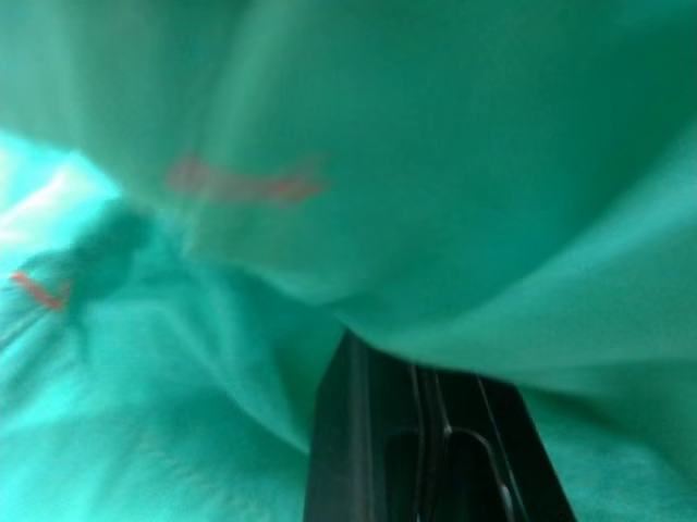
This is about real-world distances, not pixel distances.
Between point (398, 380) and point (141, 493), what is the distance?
57 mm

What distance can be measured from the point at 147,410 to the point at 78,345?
23 millimetres

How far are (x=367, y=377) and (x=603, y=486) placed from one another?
52 mm

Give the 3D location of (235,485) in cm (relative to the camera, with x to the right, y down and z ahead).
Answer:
(-2.2, 4.3, 8.1)

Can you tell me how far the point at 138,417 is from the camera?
8.7 cm

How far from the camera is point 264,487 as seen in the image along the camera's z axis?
3.16 inches

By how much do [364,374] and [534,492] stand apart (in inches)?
1.04

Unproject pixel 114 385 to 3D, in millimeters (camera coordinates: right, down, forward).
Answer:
(-50, 27, 90)

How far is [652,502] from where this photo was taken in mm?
79

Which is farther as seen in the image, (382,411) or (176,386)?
(176,386)

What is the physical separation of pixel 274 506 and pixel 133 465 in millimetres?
30

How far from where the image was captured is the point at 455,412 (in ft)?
0.21

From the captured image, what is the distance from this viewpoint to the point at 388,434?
0.06 m

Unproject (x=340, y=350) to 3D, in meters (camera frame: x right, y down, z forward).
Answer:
(-0.001, 0.013, 0.064)

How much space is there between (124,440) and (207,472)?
1.9 cm

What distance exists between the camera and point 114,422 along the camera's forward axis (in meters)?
0.09

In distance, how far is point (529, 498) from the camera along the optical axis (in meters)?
0.06

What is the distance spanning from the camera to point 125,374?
0.296 feet

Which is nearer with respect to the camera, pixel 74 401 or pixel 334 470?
pixel 334 470

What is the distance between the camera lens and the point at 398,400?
0.07 m
